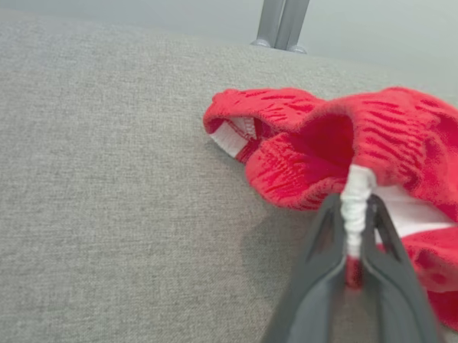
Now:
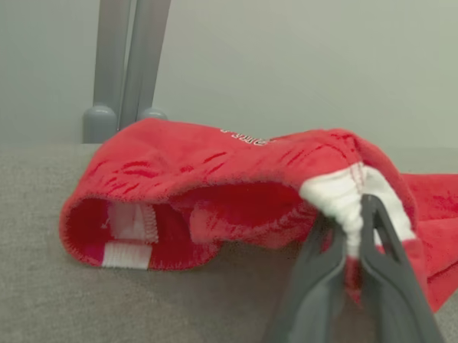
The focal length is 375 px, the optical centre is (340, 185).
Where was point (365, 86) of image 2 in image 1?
out of view
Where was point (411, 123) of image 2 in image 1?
out of view
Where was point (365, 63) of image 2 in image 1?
out of view
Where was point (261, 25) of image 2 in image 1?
out of view
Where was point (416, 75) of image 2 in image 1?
out of view
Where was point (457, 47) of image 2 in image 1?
out of view
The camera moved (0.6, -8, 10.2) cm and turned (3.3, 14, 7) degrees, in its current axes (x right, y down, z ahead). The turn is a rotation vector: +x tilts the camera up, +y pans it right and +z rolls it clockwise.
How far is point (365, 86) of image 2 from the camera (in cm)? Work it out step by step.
In image 1: out of view, so can't triangulate
Depth ≈ 76.5 cm
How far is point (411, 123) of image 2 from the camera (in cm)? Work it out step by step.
In image 1: out of view, so can't triangulate
Depth ≈ 93.5 cm
